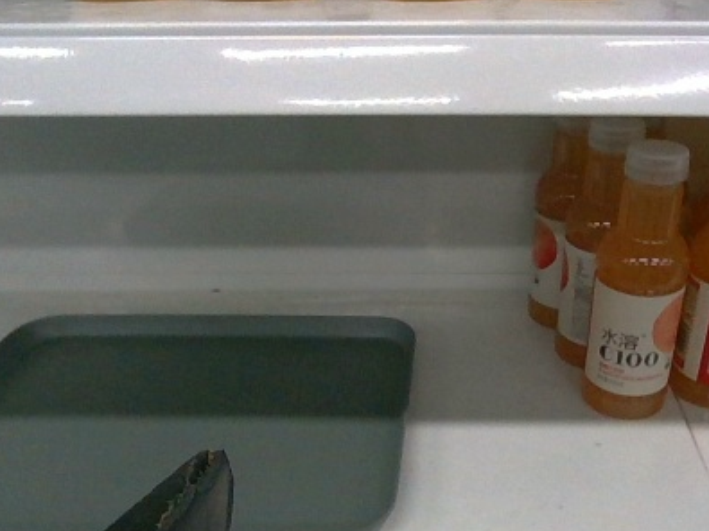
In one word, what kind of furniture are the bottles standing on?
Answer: Shelf
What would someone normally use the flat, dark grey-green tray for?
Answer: It is normally used for holding or carrying items.
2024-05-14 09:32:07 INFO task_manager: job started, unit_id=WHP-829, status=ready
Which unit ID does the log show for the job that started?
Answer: Unit ID WHP-829
What distance separates point (0,372) from the camera?
Answer: 61.0 cm.
Find out if the shelf near (564,476) is farther than 20 cm from the camera
Yes or no?
Answer: Yes.
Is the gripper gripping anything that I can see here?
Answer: No, nothing can be seen in its grip.
